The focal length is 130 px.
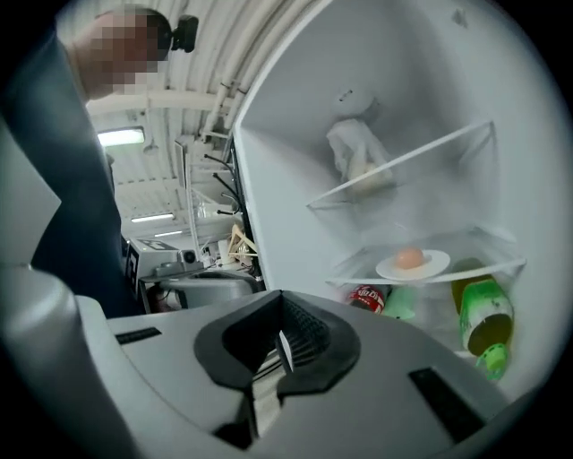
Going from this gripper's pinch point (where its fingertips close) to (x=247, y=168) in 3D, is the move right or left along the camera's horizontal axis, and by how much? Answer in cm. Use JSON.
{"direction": "left", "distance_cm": 7.9}

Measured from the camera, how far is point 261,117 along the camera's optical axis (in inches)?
10.67

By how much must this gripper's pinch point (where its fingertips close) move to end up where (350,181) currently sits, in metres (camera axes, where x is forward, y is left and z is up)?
(0.137, -0.132, 0.144)

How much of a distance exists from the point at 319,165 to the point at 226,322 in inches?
18.82

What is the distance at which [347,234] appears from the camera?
44.0 centimetres

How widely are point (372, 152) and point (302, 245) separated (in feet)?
0.974

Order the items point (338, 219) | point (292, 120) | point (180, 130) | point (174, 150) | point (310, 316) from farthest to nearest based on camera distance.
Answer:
point (174, 150) → point (180, 130) → point (338, 219) → point (292, 120) → point (310, 316)

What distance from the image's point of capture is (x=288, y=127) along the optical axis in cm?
31.6

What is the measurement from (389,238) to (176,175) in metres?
3.354

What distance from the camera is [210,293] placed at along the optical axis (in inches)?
4.25

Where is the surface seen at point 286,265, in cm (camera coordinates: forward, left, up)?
(28.1, -0.1, -8.1)

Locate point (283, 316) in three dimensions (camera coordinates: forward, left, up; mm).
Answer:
(98, 3, -72)

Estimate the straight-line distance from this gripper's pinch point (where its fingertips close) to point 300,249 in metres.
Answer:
0.208

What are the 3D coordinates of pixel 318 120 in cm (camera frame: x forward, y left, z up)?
(30.3, -8.5, 28.7)

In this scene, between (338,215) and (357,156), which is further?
(338,215)

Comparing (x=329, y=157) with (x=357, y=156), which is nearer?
(x=357, y=156)

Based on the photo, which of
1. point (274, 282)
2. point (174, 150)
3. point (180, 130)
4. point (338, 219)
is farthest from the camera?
point (174, 150)

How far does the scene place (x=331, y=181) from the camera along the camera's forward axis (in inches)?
17.84

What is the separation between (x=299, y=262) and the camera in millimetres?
302

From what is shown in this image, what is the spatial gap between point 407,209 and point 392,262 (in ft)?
0.790

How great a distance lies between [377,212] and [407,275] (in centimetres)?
32.2

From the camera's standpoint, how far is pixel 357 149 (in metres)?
0.300

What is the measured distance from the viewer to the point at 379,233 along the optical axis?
0.453 meters

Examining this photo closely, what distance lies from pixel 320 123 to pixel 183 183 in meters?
3.299

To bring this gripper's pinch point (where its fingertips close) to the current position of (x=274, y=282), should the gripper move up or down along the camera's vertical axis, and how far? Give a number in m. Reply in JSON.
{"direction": "down", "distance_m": 0.057}

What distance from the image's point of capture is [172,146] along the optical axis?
155.3cm

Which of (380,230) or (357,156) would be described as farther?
(380,230)
